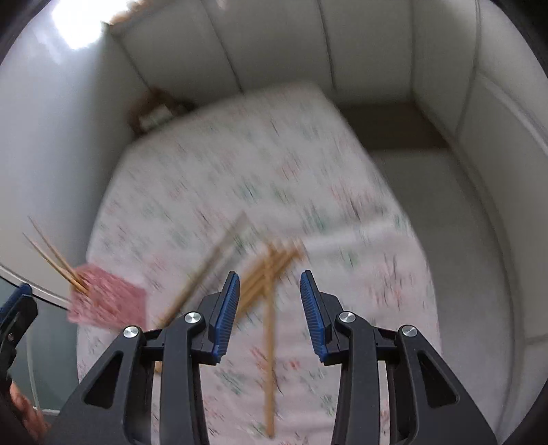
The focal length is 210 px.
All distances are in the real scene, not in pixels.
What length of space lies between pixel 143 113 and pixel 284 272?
2.679 ft

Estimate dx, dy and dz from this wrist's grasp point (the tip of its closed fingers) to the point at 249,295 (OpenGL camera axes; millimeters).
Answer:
(-24, -40, -96)

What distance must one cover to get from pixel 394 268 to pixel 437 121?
863mm

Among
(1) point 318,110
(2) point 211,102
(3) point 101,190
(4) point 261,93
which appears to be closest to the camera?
(1) point 318,110

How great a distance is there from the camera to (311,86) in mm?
405

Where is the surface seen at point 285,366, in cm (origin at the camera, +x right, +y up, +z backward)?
(1.5, -14.1, -18.0)

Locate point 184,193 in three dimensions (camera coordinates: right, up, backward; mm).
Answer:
(-149, 57, -339)

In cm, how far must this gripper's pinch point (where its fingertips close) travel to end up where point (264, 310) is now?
10.3

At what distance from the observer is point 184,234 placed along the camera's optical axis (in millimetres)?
297

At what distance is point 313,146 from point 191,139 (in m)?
0.274

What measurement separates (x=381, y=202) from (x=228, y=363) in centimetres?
26.3

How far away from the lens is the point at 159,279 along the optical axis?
0.892 feet

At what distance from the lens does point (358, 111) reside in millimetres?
791

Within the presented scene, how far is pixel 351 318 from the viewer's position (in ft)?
0.241

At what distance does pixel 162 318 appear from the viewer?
240 mm

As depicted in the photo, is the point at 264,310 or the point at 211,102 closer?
the point at 264,310

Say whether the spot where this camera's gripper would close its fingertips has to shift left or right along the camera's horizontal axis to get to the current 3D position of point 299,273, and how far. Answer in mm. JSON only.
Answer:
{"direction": "right", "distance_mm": 31}

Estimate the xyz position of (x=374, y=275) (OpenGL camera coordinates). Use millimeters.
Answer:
(110, -51, -199)

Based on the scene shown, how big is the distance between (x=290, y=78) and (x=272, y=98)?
0.475 m

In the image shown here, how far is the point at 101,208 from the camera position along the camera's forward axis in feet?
1.338

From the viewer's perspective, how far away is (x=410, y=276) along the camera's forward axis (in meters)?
0.185

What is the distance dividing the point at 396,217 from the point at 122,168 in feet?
2.081

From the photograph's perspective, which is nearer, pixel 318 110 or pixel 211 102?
pixel 318 110

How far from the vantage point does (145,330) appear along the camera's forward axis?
233 mm

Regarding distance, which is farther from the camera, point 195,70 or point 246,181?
point 195,70

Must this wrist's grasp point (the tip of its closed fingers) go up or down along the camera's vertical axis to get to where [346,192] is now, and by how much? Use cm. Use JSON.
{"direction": "up", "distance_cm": 8.1}

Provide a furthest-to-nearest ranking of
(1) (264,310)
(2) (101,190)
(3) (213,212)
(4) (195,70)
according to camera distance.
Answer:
(4) (195,70), (2) (101,190), (3) (213,212), (1) (264,310)
